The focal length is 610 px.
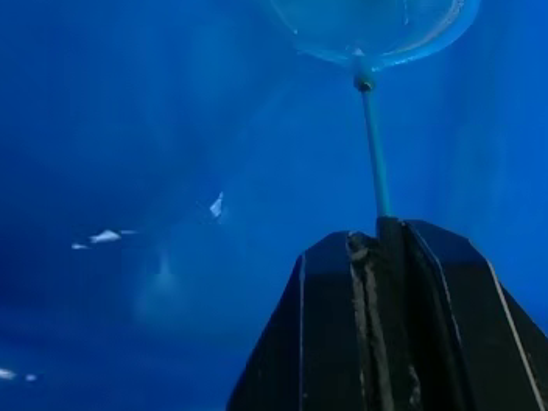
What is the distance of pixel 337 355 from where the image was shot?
0.063 meters

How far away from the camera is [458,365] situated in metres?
0.060

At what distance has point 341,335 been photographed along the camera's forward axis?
0.065m

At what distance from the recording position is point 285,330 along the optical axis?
68 millimetres

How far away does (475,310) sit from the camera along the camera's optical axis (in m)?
0.065

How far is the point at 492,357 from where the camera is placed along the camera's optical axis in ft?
0.199

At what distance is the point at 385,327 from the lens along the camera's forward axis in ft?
0.223

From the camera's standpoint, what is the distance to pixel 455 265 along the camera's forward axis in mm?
71

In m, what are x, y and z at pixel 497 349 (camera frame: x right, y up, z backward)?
(0.023, -0.015, -0.061)

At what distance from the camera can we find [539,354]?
0.063 metres
